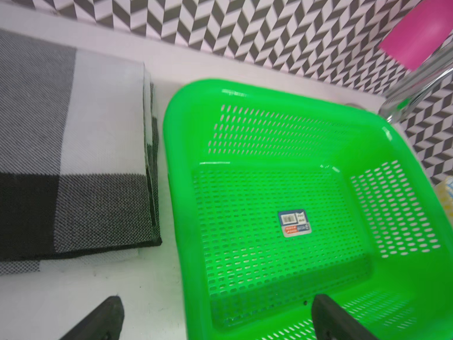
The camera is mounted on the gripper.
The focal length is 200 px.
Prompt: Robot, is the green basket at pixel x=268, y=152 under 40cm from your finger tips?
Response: Yep

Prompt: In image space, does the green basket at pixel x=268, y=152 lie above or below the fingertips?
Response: Above

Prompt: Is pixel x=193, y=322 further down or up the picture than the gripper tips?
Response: Down

